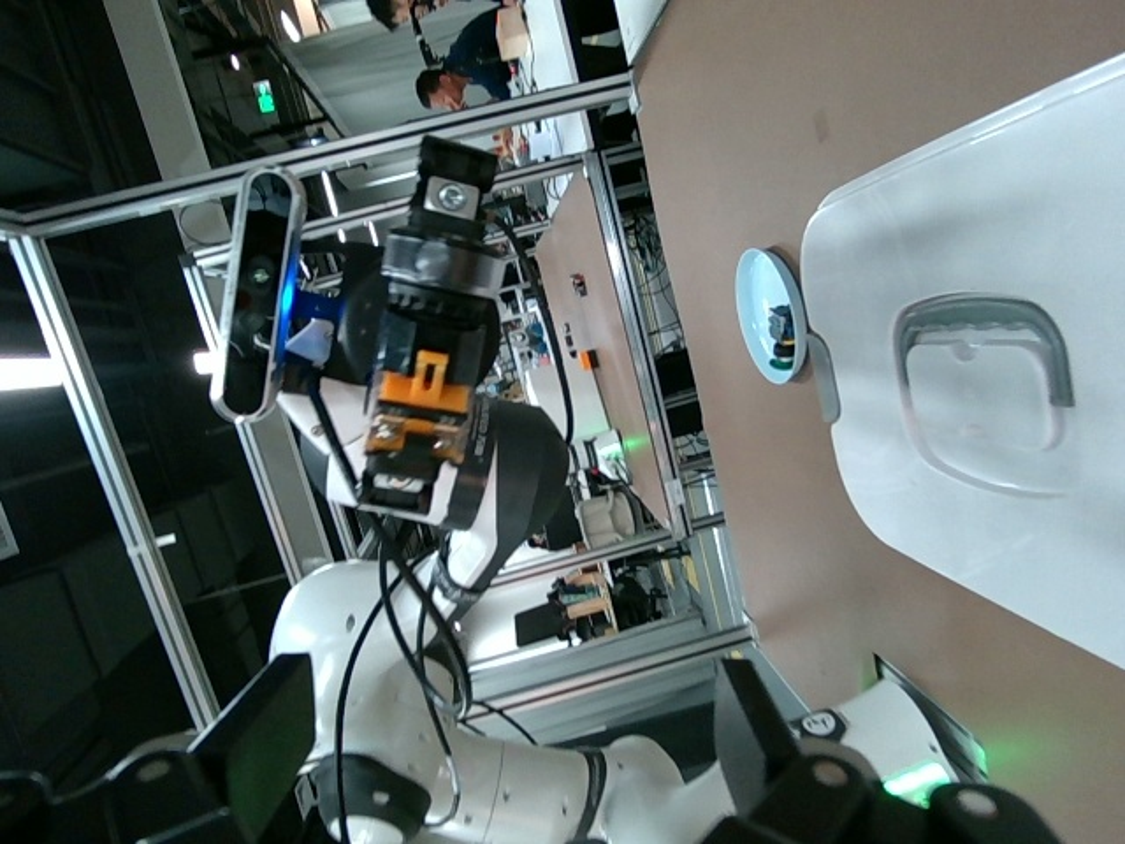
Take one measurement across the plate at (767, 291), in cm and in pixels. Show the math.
Physical size ≈ 17.6 cm
Edge pixels: (755, 250), (787, 380)
Size in pixels = √((787 - 755)² + (380 - 250)²) = 134 px
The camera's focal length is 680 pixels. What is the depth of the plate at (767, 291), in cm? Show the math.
Depth = focal length × physical size / size in pixels = 680 × 17.6 / 134 = 89.3 cm
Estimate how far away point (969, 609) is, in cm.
66.6
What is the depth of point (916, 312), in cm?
35.3
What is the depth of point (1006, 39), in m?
0.447
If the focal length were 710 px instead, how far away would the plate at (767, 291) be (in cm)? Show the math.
Depth = focal length × physical size / size in pixels = 710 × 17.6 / 134 = 93.3 cm
